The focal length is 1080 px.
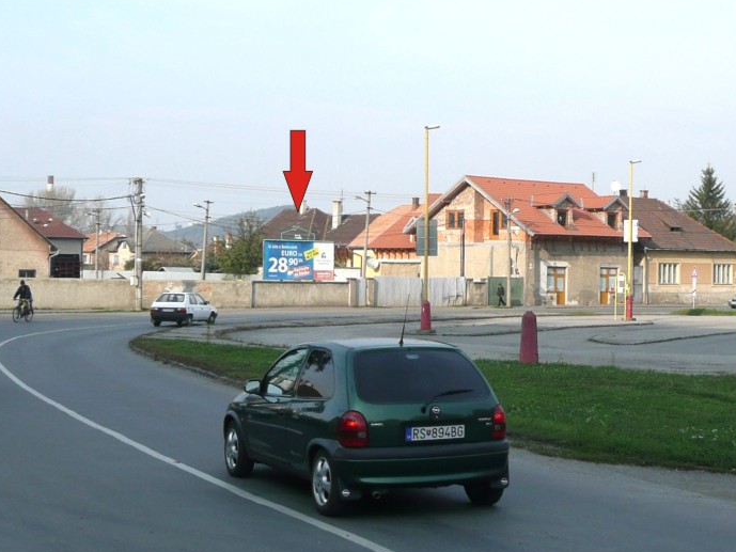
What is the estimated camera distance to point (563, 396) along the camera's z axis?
1680 centimetres

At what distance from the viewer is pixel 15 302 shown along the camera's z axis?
61.9 m

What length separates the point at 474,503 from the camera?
9.60 metres

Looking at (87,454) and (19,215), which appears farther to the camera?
(19,215)

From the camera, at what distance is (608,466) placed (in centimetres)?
1196

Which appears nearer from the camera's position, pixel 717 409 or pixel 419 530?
pixel 419 530

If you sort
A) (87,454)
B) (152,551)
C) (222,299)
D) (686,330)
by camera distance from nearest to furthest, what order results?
(152,551)
(87,454)
(686,330)
(222,299)

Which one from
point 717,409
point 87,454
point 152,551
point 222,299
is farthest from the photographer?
point 222,299

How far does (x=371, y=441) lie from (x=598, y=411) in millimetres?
7086

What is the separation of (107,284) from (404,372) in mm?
56869

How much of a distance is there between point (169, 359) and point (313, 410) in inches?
705

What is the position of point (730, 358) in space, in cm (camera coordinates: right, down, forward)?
(948, 216, 2782)

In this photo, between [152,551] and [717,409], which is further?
[717,409]

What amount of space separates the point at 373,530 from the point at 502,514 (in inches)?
50.6

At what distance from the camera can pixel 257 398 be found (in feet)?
34.3

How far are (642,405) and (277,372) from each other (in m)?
7.20

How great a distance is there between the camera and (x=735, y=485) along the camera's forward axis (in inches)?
425

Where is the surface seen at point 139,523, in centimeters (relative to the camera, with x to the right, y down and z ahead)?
(-180, 195, 866)

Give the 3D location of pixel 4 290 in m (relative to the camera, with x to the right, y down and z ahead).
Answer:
(-20.32, 0.82, 61.45)

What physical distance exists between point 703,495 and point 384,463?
3.50 meters

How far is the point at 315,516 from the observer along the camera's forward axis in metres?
9.02

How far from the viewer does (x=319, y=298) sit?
235 ft

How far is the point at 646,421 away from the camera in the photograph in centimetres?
1408
